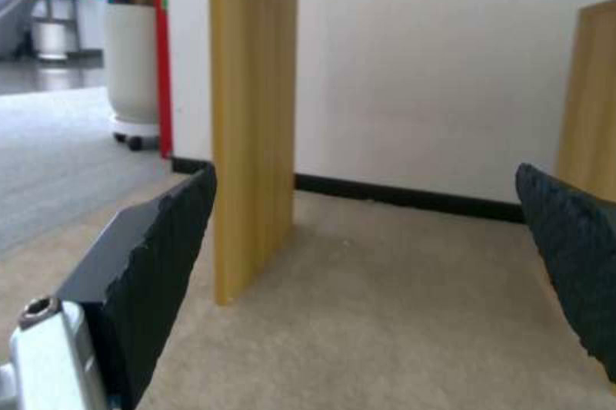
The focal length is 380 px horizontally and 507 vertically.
Would a ruler show the white plant pot @ (131, 61) as wider than 1 foot? Format: JSON -> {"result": false}
